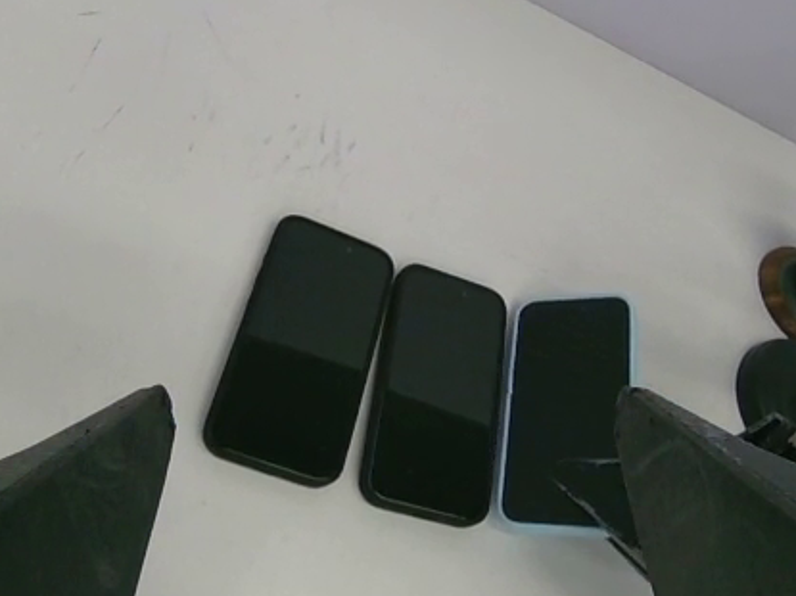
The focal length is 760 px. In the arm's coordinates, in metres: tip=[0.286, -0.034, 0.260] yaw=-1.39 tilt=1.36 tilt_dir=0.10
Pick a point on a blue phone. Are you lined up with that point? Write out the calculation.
Blue phone: at (574, 345)
Going straight down, the gripper lands at: (200, 569)
Error right in the image ~ 0.201 m
Error up in the image ~ 0.136 m
Image right, in the arm's axes = (cos(yaw), sin(yaw)) = (cos(-1.39), sin(-1.39)) = (0.180, -0.984)
Image up, in the arm's axes = (-sin(yaw), cos(yaw)) = (0.984, 0.180)
Move = error right * image right + error up * image up = 0.201 * (0.180, -0.984) + 0.136 * (0.984, 0.180) = (0.170, -0.173) m
Target = tip + move = (0.286, -0.034) + (0.170, -0.173) = (0.456, -0.207) m
Distance to move = sqrt(0.170**2 + (-0.173)**2) = 0.243 m
Lined up (within 0.02 m)? 0.243 >= 0.02, so no
